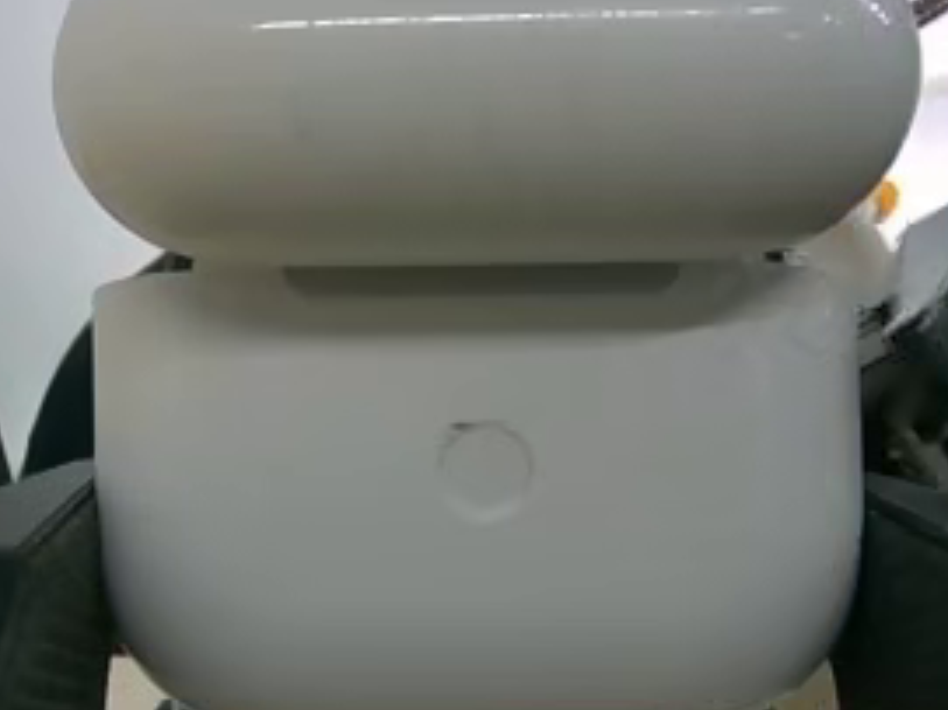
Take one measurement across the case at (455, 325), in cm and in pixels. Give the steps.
True span ≈ 5.0 cm
Endpoints: (95, 336), (854, 314)
Span in pixels = √((854 − 95)² + (336 − 314)²) = 759 px
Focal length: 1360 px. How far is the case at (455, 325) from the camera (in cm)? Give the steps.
Distance = focal length × true span / span in pixels = 1360 × 5.0 / 759 = 9.0 cm
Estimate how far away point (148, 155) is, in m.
0.078
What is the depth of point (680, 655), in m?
0.085
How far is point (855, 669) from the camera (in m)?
0.093
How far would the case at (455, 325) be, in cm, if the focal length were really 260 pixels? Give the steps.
Distance = focal length × true span / span in pixels = 260 × 5.0 / 759 = 1.7 cm
